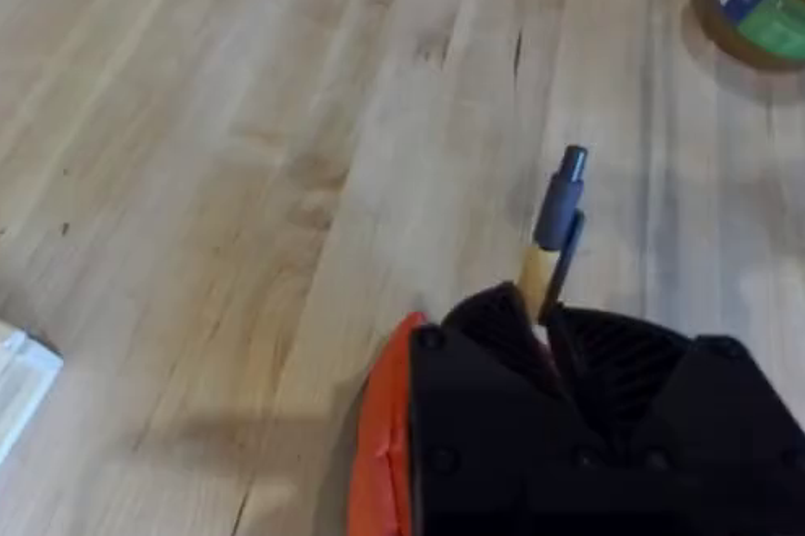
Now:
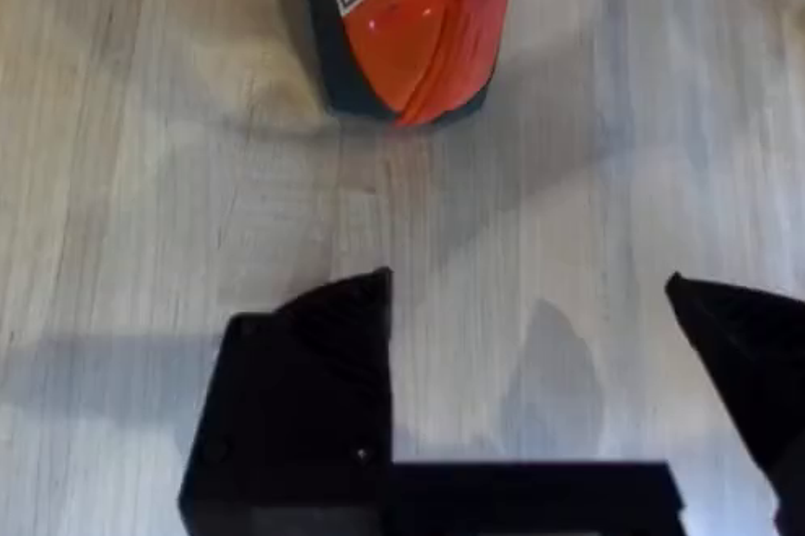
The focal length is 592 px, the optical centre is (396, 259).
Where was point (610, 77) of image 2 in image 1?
out of view
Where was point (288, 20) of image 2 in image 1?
out of view
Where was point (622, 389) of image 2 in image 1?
out of view
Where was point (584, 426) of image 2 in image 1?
out of view
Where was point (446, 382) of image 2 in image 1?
out of view
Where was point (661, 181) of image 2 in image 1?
out of view
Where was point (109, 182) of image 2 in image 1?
out of view
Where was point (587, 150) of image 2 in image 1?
out of view
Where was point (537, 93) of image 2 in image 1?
out of view
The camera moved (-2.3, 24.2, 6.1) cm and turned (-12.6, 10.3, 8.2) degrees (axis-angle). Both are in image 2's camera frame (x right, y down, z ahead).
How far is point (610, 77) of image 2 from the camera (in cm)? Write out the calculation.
Match in image 1: out of view, so can't triangulate
Depth ≈ 32.6 cm
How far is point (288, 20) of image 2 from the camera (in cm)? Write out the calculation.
Match in image 1: out of view, so can't triangulate
Depth ≈ 27.9 cm
